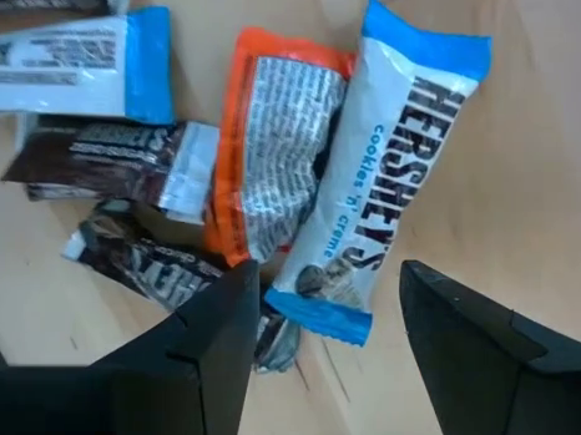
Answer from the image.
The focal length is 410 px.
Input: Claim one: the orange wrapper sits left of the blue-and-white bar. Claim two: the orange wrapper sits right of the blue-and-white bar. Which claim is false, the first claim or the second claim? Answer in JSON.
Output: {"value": "the second claim"}
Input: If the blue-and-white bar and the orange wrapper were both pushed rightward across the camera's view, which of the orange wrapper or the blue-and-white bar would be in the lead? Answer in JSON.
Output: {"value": "the blue-and-white bar"}
